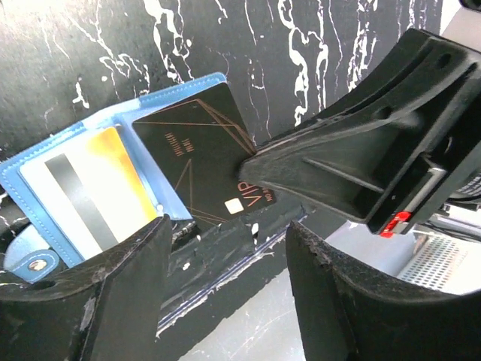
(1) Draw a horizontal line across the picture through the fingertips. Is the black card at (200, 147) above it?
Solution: Yes.
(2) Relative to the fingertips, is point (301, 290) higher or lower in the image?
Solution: Point (301, 290) is lower in the image.
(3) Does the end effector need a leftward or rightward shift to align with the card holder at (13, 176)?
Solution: My answer: left.
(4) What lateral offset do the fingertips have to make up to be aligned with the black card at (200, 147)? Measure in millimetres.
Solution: 14 millimetres left, more or less.
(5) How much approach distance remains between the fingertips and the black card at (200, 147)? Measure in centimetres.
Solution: 4.6 centimetres along the approach axis.
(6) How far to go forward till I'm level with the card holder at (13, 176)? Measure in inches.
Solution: 1.6 inches ahead.
